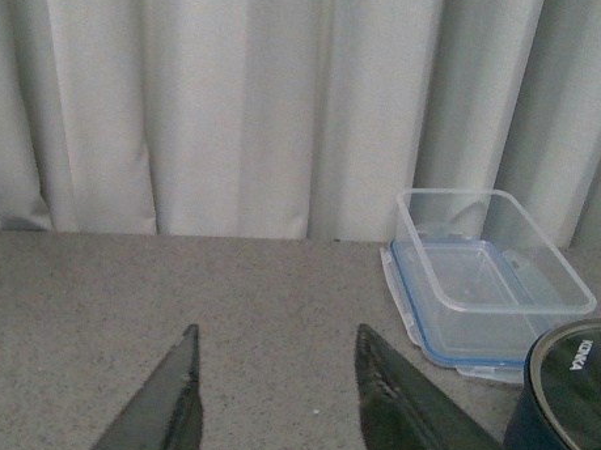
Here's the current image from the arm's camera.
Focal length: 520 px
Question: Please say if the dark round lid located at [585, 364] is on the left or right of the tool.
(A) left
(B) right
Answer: (B) right

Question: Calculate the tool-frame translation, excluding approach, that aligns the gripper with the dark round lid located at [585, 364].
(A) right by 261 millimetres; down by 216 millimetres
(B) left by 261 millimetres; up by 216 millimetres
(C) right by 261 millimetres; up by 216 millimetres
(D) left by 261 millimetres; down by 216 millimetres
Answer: (A) right by 261 millimetres; down by 216 millimetres

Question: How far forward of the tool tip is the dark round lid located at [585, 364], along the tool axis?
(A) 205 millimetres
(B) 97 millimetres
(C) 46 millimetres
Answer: (A) 205 millimetres

